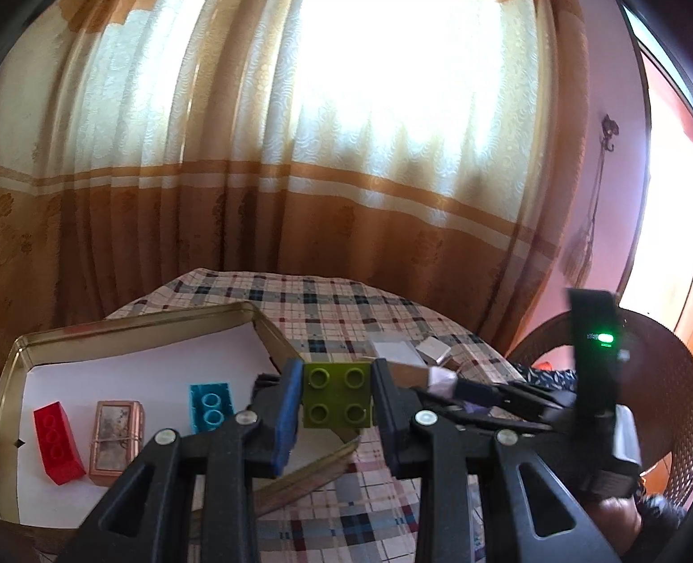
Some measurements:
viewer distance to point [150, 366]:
20.5 cm.
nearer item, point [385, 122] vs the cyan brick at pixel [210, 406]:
The cyan brick at pixel [210, 406].
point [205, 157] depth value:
51.2 cm.
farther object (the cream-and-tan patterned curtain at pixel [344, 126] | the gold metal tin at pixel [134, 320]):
The cream-and-tan patterned curtain.
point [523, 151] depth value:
44.0 cm.
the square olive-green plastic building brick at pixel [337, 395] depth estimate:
11.0 cm.
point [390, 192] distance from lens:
54.5 cm.
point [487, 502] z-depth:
4.9 cm.
